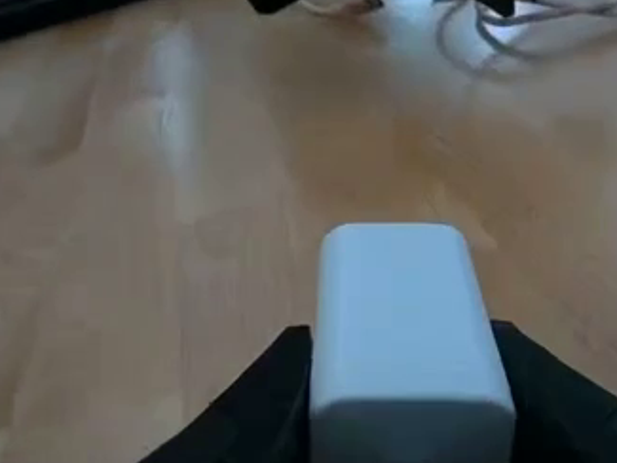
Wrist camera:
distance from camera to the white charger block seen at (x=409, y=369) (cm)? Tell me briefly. 7.0 cm or so.
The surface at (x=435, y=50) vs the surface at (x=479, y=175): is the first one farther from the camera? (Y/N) Y
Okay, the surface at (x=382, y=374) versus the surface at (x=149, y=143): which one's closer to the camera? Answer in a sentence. The surface at (x=382, y=374) sits closer.
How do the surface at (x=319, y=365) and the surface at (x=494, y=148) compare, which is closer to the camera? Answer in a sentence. That would be the surface at (x=319, y=365).
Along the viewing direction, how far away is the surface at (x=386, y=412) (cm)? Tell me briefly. Around 6.7 cm.
